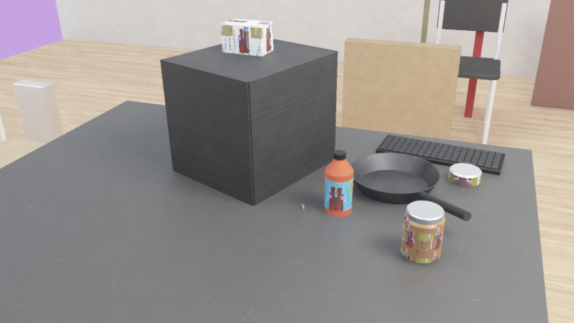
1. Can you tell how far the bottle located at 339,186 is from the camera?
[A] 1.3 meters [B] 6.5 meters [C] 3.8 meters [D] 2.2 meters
A
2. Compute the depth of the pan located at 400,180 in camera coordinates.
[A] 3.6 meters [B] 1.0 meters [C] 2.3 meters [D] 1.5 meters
D
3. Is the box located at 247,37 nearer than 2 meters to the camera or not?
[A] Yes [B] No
A
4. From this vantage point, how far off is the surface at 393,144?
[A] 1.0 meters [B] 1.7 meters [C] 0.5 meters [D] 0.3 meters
B
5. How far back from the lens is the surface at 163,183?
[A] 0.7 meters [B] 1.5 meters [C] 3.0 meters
B
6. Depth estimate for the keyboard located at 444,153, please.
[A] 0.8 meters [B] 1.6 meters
B
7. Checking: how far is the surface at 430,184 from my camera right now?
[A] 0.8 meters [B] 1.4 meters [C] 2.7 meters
B
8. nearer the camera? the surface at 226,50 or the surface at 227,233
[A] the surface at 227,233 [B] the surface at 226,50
A
